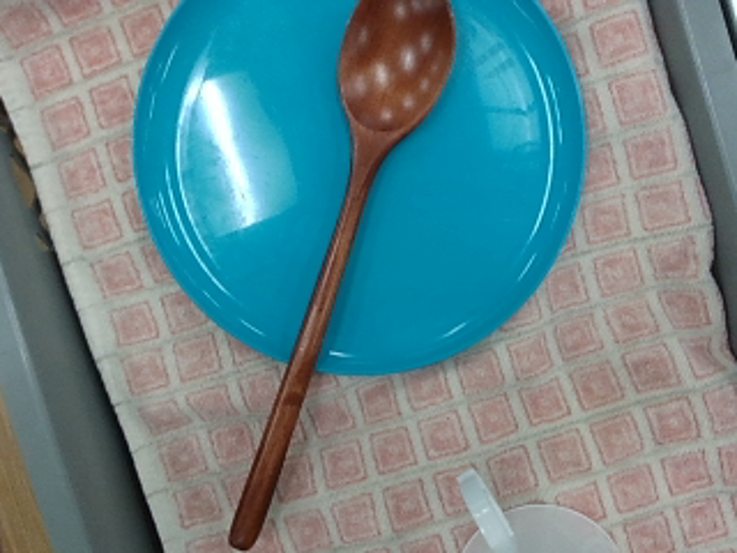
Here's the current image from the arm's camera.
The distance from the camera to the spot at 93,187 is 296 millimetres.
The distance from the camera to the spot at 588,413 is 290 millimetres.
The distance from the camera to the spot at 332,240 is 279 millimetres.
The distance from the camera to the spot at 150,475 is 304 millimetres.
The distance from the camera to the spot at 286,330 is 289 millimetres.
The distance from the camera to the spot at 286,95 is 284 millimetres.
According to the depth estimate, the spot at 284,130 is 285 millimetres from the camera.
